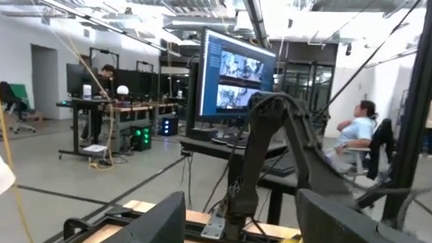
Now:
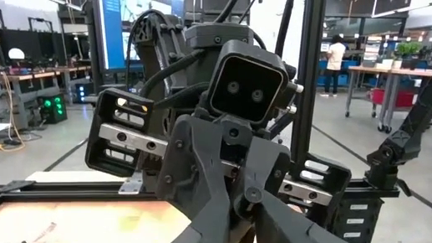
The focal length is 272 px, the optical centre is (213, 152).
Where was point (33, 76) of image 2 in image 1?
[131, 109]
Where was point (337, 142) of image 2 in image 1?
[431, 211]
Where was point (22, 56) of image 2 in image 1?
[126, 92]
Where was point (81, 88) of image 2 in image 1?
[166, 122]
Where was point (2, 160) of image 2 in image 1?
[94, 177]
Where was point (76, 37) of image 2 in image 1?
[169, 77]
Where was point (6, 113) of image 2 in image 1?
[105, 137]
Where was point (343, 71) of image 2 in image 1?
out of view
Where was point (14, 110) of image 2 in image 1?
[112, 135]
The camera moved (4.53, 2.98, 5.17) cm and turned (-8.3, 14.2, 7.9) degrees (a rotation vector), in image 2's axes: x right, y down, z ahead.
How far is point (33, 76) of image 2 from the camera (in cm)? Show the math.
Match in image 1: (131, 109)
Lens distortion: small
With the camera's turn undone = (131, 109) rotated by (8.3, -14.2, -7.9) degrees = (36, 78)
Parallax in x = 36 − 33 = 3 px, too small to triangulate
Depth by eye ≈ 419.3 cm
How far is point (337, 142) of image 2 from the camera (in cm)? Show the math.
Match in image 1: (431, 211)
Lens distortion: small
With the camera's turn undone = (431, 211) rotated by (8.3, -14.2, -7.9) degrees = (338, 144)
Parallax in y = 144 − 142 = 2 px, too small to triangulate
Depth by eye ≈ 384.4 cm
